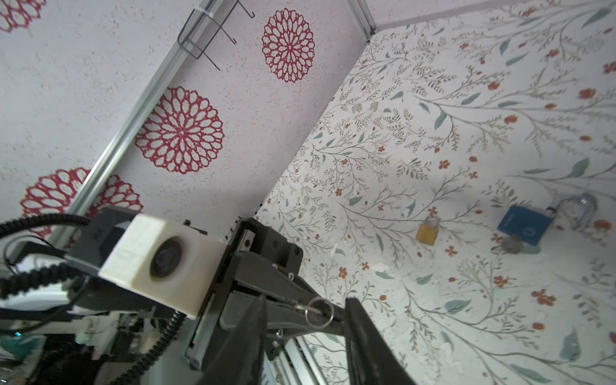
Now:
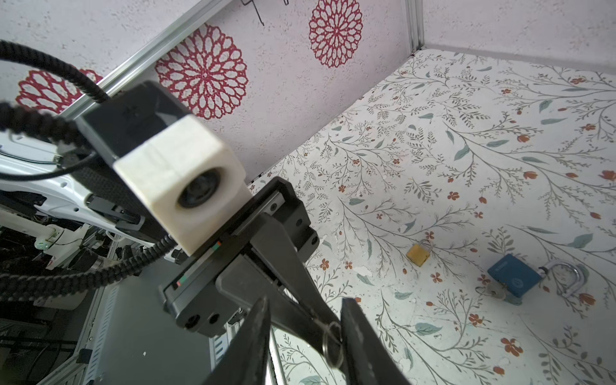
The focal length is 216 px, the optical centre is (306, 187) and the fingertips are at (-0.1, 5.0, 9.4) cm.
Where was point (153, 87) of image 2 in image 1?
[107, 209]
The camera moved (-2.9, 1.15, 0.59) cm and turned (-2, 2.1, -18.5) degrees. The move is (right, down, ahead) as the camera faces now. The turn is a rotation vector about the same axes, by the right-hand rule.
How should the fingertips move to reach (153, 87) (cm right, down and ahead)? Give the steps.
Same point in image 1: (107, 209)
Lens distortion: small
Corrected for the turn = (107, 209) rotated by (2, -2.1, 18.5) degrees = (96, 134)
Parallax in x = 96 - 153 = -57 px
Pixels from centre = 96 - 306 = -210 px
Depth = (focal length * move right - pixels from centre * move ahead) / parallax = (216 * (-2.9) - (-210) * 0.59) / (-57) = (-626.4 - (-123.9)) / (-57) = -502.5 / (-57) = 8.8 cm
Right of the camera ~ -6.3 cm
Down from the camera ~ -3.8 cm
Offset = (right, down, depth) - fingertips = (-6.3, -3.8, 8.8) - (-0.1, 5.0, 9.4) = (-6.2, -8.8, -0.6) cm
Between the fingers? no
